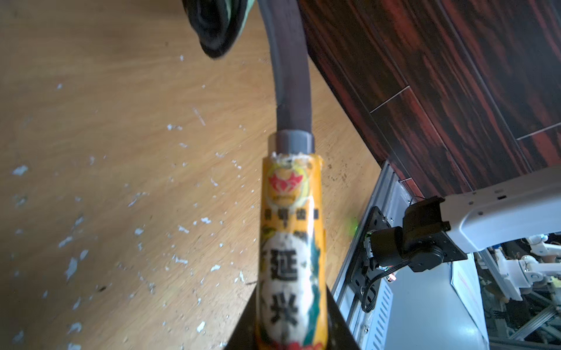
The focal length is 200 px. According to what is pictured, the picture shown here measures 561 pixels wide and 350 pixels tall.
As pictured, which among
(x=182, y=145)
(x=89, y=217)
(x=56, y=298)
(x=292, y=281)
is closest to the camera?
(x=292, y=281)

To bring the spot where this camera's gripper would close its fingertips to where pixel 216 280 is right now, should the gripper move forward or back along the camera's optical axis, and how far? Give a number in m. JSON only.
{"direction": "forward", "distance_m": 0.116}

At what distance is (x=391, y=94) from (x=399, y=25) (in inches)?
5.50

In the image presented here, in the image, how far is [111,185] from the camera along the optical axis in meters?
0.18

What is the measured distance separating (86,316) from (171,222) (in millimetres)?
84

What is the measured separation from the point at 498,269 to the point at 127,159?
1.27 meters

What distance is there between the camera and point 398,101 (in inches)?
20.11

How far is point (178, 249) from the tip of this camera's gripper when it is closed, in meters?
0.15

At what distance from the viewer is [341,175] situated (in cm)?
42.9

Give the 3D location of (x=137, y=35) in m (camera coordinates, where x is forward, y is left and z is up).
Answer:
(0.247, 0.188, 0.167)

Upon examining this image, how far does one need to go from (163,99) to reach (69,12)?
0.378 ft

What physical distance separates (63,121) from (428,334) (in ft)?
2.15

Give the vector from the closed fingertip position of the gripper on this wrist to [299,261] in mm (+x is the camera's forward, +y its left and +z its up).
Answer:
(-40, -3, 28)

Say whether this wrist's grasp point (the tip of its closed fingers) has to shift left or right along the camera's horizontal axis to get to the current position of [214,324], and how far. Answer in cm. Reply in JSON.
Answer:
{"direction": "left", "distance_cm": 7.3}

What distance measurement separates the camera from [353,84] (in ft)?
1.79

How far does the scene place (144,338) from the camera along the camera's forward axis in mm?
164

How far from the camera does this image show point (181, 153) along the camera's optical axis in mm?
233

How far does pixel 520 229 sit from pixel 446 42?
0.38m

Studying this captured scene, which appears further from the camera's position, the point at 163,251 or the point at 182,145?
the point at 182,145

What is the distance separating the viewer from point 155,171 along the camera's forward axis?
8.28 inches

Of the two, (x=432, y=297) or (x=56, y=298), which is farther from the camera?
(x=432, y=297)

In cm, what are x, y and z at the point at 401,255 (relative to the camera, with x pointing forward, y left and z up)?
(32.1, -18.5, -12.0)

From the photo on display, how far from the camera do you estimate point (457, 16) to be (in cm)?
39.2

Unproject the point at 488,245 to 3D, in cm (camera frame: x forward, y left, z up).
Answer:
(25.6, -26.3, -8.4)

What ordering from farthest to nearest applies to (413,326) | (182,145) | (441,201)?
1. (413,326)
2. (441,201)
3. (182,145)

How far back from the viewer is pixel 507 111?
16.49 inches
